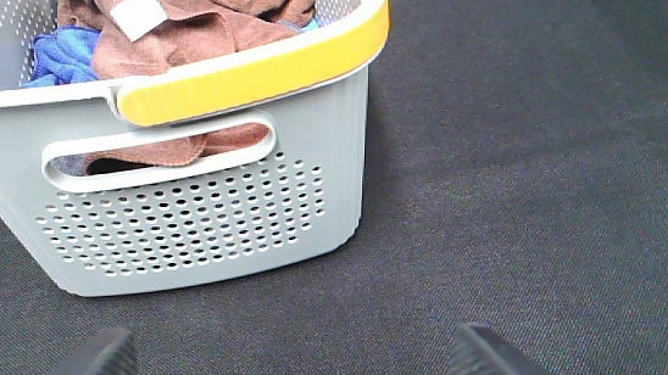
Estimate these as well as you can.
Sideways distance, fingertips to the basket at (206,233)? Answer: left: 5.0 centimetres
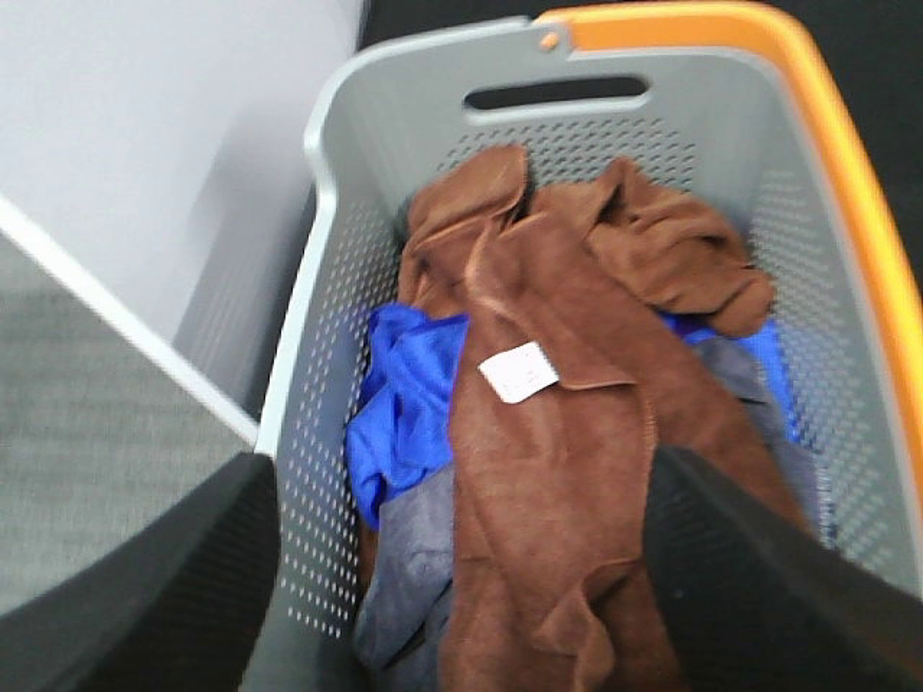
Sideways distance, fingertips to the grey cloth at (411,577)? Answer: left: 2.1 centimetres
